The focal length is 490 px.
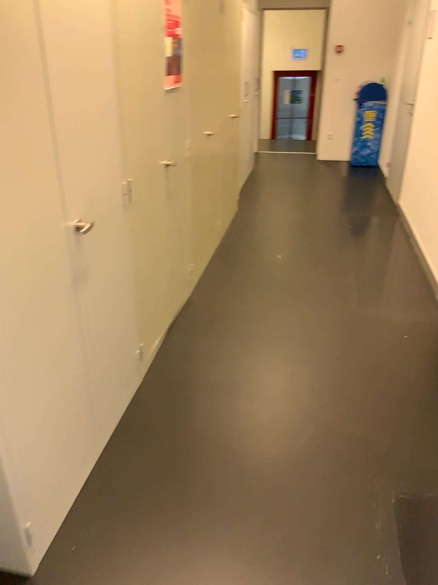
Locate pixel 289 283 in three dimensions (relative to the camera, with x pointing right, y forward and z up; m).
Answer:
(0.50, 3.42, 0.02)

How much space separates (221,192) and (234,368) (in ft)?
6.77

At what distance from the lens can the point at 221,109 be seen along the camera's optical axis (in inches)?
154

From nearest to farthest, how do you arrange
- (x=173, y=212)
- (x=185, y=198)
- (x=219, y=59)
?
1. (x=173, y=212)
2. (x=185, y=198)
3. (x=219, y=59)

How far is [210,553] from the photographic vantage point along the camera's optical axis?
1578mm

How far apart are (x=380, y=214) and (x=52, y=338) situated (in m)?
4.21

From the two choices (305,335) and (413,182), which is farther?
(413,182)

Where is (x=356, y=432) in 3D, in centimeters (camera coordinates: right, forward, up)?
(59, 209, -63)

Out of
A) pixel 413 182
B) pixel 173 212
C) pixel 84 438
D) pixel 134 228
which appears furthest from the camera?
pixel 413 182

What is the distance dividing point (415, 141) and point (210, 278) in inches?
93.9

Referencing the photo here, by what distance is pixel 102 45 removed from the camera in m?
1.63

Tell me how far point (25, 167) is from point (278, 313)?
2.02m

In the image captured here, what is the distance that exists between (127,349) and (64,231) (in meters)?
0.83

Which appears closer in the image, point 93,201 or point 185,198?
point 93,201

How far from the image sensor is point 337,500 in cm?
177

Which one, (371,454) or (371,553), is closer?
(371,553)

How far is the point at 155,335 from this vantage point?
2.63m

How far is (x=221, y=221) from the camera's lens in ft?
14.0

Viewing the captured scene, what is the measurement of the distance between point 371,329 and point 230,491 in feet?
4.79

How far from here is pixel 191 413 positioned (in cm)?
219

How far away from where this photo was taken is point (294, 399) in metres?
2.28

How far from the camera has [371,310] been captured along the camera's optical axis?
10.1ft

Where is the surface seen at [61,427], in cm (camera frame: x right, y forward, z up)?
(-52, 162, -47)
